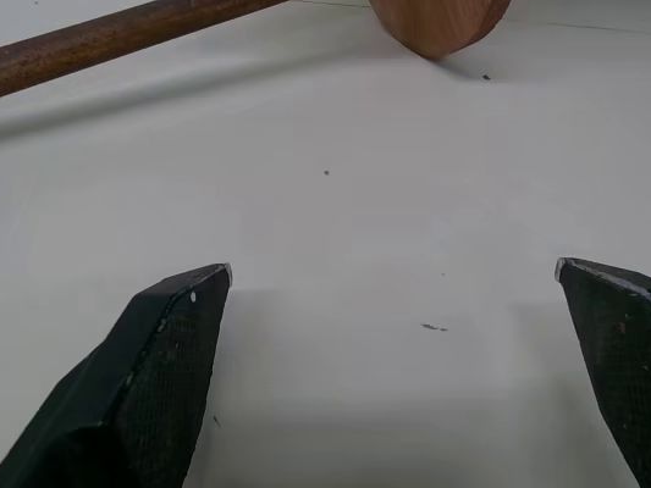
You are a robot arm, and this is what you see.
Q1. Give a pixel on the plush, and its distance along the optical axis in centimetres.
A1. No plush in view, so I can't say.

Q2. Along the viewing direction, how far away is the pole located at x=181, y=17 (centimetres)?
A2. Maybe 14.7 cm.

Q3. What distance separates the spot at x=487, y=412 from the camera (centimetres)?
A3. Somewhere near 10.3 cm.

